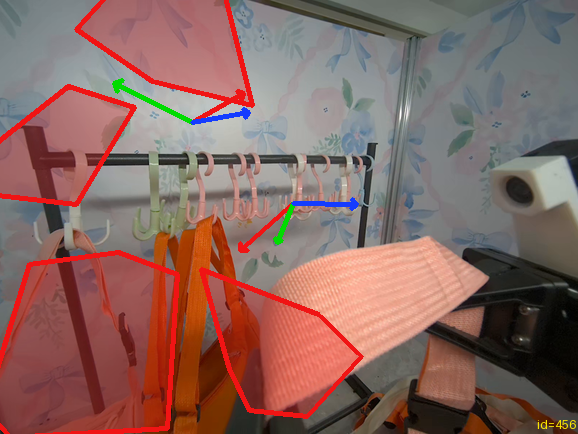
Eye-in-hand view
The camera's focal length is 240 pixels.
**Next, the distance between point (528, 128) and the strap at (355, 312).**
The distance is about 32.5 inches.

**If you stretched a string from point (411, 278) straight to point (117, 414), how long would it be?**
It's about 20.2 inches.

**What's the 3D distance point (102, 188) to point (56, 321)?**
Looks like 12.0 inches.

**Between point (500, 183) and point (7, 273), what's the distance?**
About 30.8 inches, straight-line.

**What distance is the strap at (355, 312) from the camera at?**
It's 3.4 inches away.

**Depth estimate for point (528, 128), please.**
Roughly 25.8 inches from the viewpoint.

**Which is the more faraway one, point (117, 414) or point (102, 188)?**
Looks like point (102, 188).

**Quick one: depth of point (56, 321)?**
Estimated at 19.7 inches.

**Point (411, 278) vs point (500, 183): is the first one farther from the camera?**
No

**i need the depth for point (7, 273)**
I'd estimate 17.3 inches.

